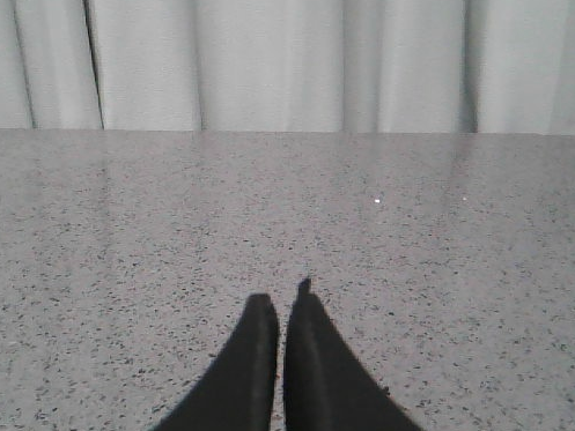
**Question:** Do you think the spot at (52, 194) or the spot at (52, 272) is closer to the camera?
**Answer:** Should be the spot at (52, 272).

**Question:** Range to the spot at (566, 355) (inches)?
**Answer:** It's roughly 11.1 inches from the lens.

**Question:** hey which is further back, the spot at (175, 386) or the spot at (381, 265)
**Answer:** It would be the spot at (381, 265).

